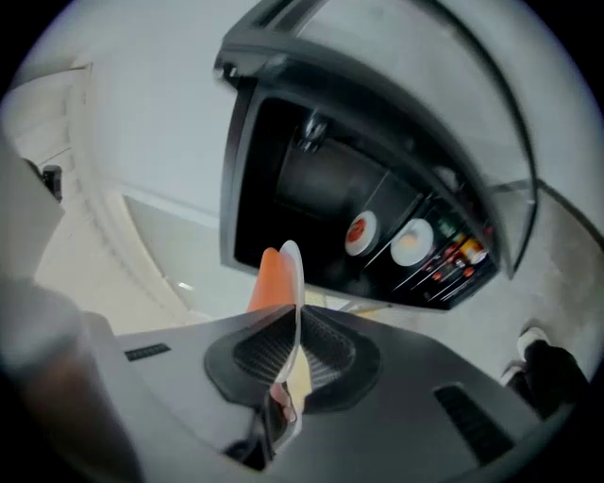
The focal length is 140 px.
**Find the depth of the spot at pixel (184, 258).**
Approx. 1317 millimetres.

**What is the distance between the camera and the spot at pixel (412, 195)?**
Approx. 450 millimetres.

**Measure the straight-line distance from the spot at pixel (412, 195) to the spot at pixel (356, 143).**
Approx. 302 millimetres.

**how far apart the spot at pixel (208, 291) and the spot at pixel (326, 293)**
Approx. 2153 millimetres.

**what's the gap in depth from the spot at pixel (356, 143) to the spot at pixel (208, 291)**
Approx. 1466 millimetres.

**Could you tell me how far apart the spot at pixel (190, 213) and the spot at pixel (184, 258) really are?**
Approx. 982 millimetres.

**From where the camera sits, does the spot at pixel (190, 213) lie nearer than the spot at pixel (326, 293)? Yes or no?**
No.

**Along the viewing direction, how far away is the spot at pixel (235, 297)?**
Approx. 1839 millimetres.

